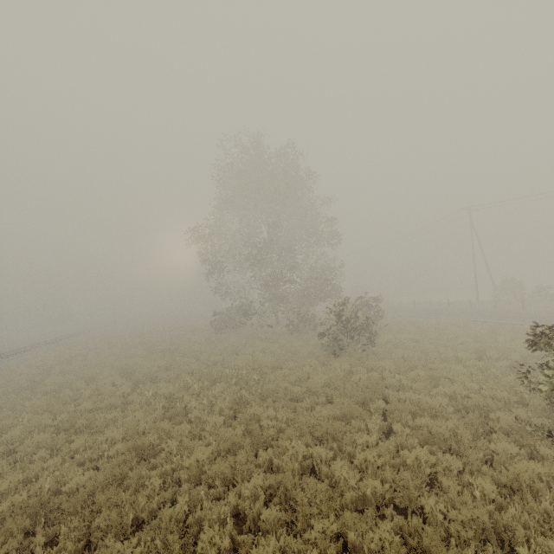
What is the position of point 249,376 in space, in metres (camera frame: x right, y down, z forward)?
(-1.21, 4.38, 12.24)

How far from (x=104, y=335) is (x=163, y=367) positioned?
27716 millimetres

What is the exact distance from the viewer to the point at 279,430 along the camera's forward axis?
8133 mm

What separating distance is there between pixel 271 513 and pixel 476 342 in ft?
50.4

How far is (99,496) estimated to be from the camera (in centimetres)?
532

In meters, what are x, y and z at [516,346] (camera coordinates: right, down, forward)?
(11.97, 3.48, 13.85)

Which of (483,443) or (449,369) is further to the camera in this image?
(449,369)

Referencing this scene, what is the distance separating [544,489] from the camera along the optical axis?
4.78 m

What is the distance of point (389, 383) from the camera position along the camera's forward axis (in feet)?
33.8

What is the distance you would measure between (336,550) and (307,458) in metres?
2.48

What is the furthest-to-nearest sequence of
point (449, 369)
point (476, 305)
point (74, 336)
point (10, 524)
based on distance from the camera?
point (74, 336) > point (476, 305) > point (449, 369) > point (10, 524)

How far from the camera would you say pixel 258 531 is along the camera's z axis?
16.5 ft

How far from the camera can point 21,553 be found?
463 cm

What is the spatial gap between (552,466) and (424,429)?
237 cm

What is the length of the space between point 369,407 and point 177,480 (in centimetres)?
593

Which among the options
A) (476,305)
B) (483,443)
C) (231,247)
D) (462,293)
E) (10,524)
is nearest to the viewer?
(10,524)

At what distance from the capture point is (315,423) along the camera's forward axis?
8117mm

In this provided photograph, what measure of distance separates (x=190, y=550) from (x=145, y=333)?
33.4 metres

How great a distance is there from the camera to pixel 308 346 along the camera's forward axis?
18734mm

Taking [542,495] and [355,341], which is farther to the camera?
[355,341]

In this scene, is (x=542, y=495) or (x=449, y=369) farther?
(x=449, y=369)

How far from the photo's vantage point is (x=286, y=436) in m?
7.12

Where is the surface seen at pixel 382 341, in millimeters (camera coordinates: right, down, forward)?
(6532, 4005, 17203)
